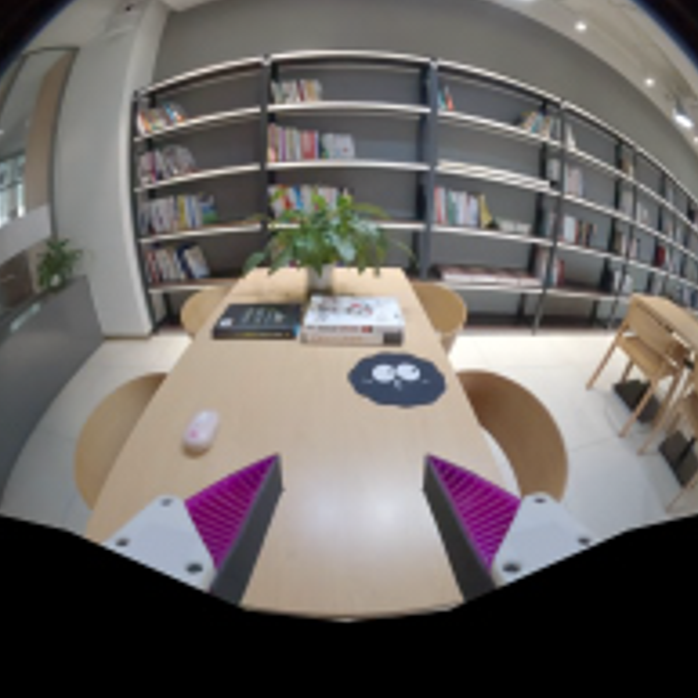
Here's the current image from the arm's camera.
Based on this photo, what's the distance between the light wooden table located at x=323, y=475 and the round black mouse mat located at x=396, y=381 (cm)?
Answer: Close to 29.3 cm.
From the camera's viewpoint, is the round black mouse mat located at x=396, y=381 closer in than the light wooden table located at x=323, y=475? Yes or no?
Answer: no
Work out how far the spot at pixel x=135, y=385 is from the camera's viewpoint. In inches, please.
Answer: It's roughly 27.9 in from the lens.
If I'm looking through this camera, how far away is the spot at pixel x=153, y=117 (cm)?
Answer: Estimated at 154.7 cm.
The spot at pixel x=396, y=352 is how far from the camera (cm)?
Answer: 80.5 cm from the camera.
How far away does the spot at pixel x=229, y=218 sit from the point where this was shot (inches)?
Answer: Somewhere near 88.8 in.
